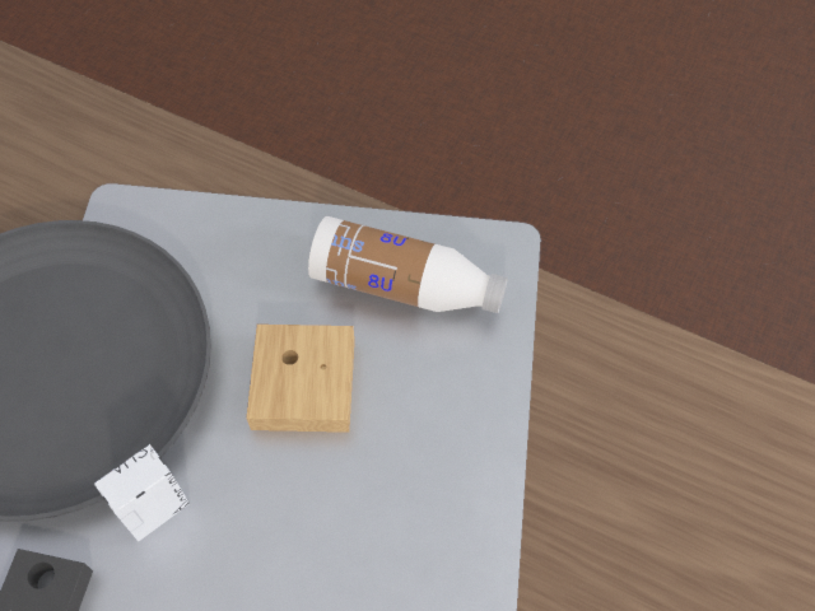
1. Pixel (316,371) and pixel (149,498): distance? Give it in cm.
About 15.9 centimetres
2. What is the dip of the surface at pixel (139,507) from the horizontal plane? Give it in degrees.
About 90°
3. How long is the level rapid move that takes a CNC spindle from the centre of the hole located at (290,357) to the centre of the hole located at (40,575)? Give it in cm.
About 23.7 centimetres
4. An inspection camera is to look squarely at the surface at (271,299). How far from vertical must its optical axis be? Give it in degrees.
About 0°
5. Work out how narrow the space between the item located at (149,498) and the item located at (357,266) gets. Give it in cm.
About 19.3 centimetres
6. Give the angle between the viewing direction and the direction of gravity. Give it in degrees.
About 29°
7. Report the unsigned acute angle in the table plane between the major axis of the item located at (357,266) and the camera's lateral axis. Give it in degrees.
About 17°
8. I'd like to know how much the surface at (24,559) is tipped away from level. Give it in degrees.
About 0°
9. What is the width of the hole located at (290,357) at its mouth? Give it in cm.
About 1.3 centimetres
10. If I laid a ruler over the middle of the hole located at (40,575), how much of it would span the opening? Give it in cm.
About 1.9 centimetres
